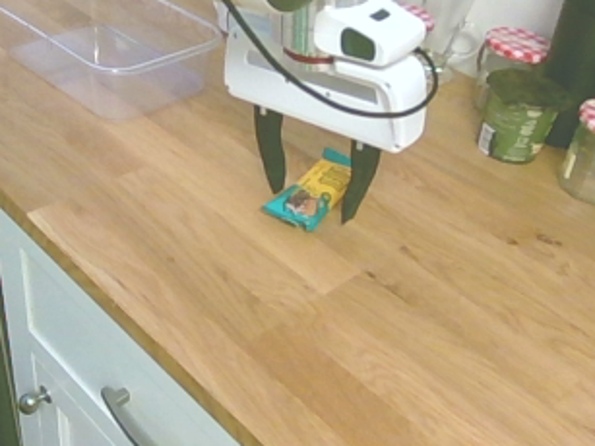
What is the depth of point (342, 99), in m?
0.644
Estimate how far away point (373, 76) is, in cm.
60.4
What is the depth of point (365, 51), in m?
0.588
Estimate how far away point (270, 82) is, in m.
0.689
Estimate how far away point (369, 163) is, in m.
0.680
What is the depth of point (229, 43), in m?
0.701
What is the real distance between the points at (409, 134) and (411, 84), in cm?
4.3
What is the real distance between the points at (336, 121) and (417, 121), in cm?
7.2
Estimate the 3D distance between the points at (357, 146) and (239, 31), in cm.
15.1
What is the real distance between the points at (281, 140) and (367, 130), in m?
0.117
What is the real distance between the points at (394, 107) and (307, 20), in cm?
9.9
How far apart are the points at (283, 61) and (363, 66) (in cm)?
9.3
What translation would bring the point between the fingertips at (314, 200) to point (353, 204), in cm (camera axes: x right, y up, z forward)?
3.2, -0.5, -4.6
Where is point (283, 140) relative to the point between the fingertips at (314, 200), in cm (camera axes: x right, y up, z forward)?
-3.1, 5.9, -0.8
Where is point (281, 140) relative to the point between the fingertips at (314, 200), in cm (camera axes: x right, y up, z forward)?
-3.3, 5.9, -1.1
